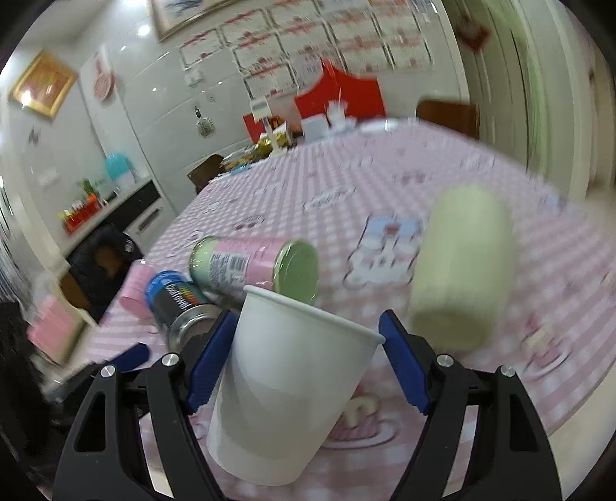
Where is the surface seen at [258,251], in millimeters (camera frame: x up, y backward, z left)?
(0, -194, 39)

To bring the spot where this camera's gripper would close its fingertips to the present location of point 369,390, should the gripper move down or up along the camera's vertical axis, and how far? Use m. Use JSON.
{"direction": "down", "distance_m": 0.058}

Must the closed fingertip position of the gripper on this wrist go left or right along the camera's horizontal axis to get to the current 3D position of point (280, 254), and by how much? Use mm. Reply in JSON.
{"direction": "left", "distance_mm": 21}

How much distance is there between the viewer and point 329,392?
0.087 metres

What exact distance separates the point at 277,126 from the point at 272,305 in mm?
1199

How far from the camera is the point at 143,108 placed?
1.045 meters

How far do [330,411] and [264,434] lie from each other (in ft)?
0.108

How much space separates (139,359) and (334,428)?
165 mm

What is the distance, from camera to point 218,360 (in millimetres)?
88

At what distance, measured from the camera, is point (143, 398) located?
0.058 m

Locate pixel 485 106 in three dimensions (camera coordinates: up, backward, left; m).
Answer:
(1.323, -1.384, -1.629)

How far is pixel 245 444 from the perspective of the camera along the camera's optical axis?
0.281 ft

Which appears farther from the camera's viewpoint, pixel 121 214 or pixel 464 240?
pixel 121 214

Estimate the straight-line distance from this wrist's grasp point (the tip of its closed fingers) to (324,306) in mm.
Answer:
87

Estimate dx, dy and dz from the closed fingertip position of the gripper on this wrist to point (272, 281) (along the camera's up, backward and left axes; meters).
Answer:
(0.014, -0.048, 0.027)

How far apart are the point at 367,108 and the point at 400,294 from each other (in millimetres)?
1061

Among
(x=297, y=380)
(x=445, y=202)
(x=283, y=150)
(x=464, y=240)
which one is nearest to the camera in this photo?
(x=297, y=380)

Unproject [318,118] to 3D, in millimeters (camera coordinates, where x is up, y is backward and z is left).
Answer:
(520, -827, -49)

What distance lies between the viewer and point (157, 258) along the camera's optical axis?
0.440 meters

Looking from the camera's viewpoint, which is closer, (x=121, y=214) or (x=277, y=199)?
(x=277, y=199)

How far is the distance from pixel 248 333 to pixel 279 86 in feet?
4.405

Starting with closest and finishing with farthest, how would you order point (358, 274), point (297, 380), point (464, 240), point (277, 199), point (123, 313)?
point (297, 380), point (464, 240), point (358, 274), point (123, 313), point (277, 199)

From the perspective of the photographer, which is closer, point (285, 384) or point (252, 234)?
point (285, 384)

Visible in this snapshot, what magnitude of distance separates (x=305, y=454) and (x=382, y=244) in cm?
22.0

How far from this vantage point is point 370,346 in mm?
92

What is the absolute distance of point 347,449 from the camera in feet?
0.358

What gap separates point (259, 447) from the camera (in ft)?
0.277
